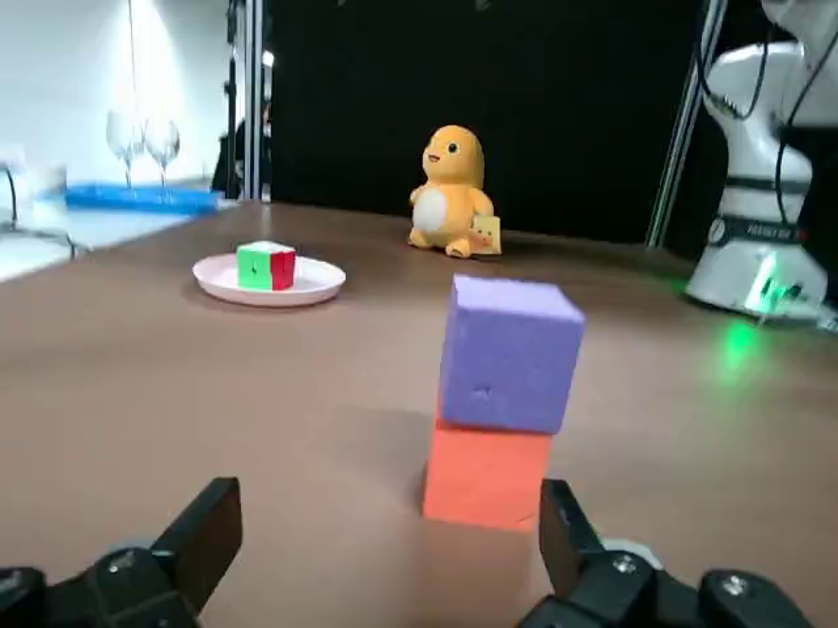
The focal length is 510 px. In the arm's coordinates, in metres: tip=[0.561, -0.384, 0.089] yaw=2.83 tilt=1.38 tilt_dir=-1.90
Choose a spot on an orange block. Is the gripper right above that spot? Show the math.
Orange block: at (487, 475)
Spot straight below the gripper: below the image
Offset right in the image: about 0.047 m
Offset up in the image: about 0.094 m
Image right, in the arm's axes = (cos(yaw), sin(yaw)) = (cos(2.83), sin(2.83)) = (-0.952, 0.307)
Image up, in the arm's axes = (-sin(yaw), cos(yaw)) = (-0.307, -0.952)
Move = offset right * image right + offset up * image up = 0.047 * (-0.952, 0.307) + 0.094 * (-0.307, -0.952) = (-0.074, -0.075) m
Target = tip + move = (0.561, -0.384) + (-0.074, -0.075) = (0.487, -0.459) m
Length of the move = sqrt((-0.074)^2 + (-0.075)^2) = 0.105 m
Lined up (within 0.02 m)? 0.105 >= 0.02, so no
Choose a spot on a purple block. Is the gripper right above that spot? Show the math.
Purple block: at (510, 353)
Spot straight below the gripper: below the image
Offset right in the image: about 0.047 m
Offset up in the image: about 0.091 m
Image right, in the arm's axes = (cos(yaw), sin(yaw)) = (cos(2.83), sin(2.83)) = (-0.952, 0.307)
Image up, in the arm's axes = (-sin(yaw), cos(yaw)) = (-0.307, -0.952)
Move = offset right * image right + offset up * image up = 0.047 * (-0.952, 0.307) + 0.091 * (-0.307, -0.952) = (-0.073, -0.072) m
Target = tip + move = (0.561, -0.384) + (-0.073, -0.072) = (0.488, -0.456) m
Length of the move = sqrt((-0.073)^2 + (-0.072)^2) = 0.103 m
Lined up (within 0.02 m)? 0.103 >= 0.02, so no
